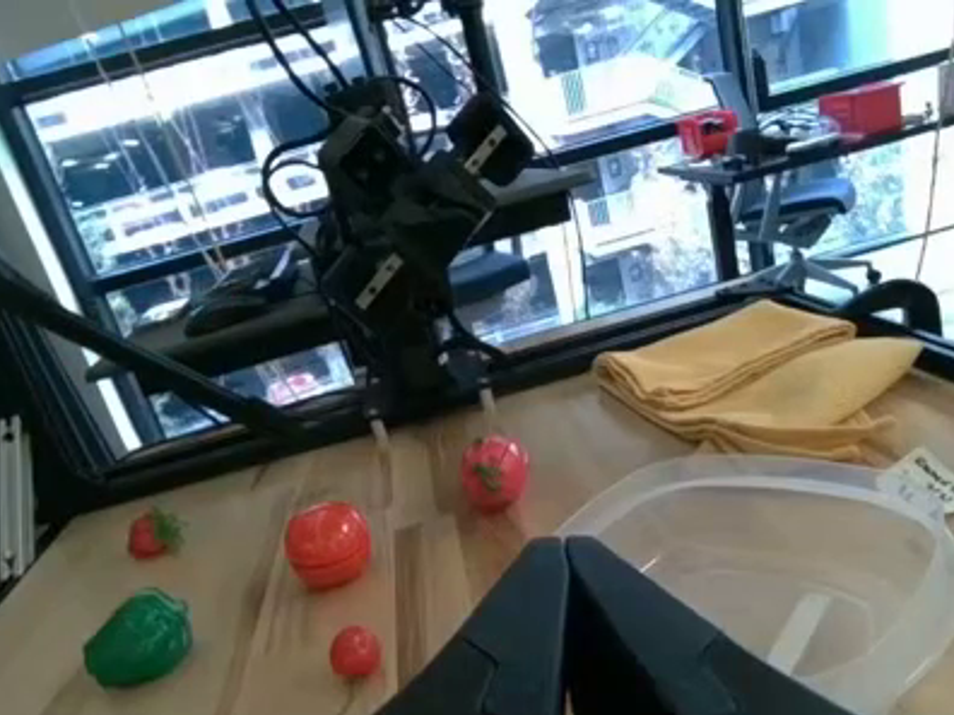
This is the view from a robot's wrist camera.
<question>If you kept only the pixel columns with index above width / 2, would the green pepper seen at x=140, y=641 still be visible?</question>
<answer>no</answer>
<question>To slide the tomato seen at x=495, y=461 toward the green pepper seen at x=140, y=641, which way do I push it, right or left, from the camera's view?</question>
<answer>left</answer>
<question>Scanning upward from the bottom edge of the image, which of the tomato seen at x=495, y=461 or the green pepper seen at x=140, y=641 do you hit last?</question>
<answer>the tomato</answer>
